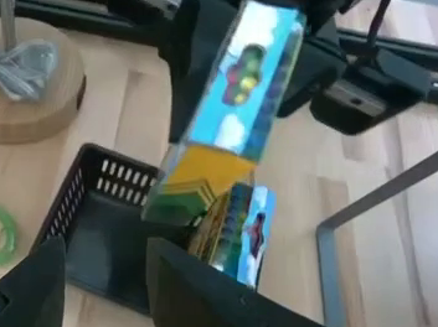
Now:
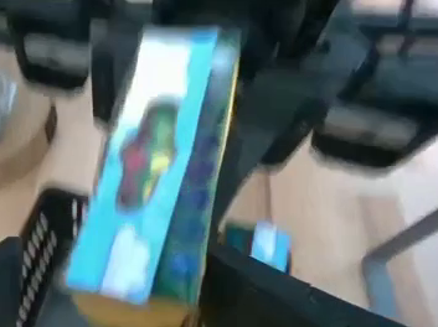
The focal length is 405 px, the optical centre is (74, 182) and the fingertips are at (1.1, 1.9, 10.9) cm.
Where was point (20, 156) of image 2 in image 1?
[55, 117]
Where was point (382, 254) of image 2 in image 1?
[332, 223]
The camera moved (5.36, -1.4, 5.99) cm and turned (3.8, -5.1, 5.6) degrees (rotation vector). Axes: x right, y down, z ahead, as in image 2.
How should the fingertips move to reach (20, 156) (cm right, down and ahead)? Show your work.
Match in image 1: (55, 117)
Lens distortion: small
Without the rotation = (55, 117) rotated by (-3.8, 5.1, -5.6) degrees = (86, 145)
Shift in x = 86 - 20 = 66 px
Pixels from centre = 86 - 74 = 12 px
Depth = (focal length · move right - pixels from centre · move ahead) / shift = (405 · 5.36 - 12 · 5.99) / 66 = (2170.8 - 71.88) / 66 = 2098.92 / 66 = 31.8 cm
Right of the camera = (x - centre x) · depth / focal length = (20 - 74) · 31.8 / 405 = -4.2 cm
Down from the camera = (y - centre y) · depth / focal length = (156 - 182) · 31.8 / 405 = -2.0 cm
Offset = (right, down, depth) - fingertips = (-4.2, -2.0, 31.8) - (1.1, 1.9, 10.9) = (-5.3, -3.9, 20.9) cm
Between the fingers? no
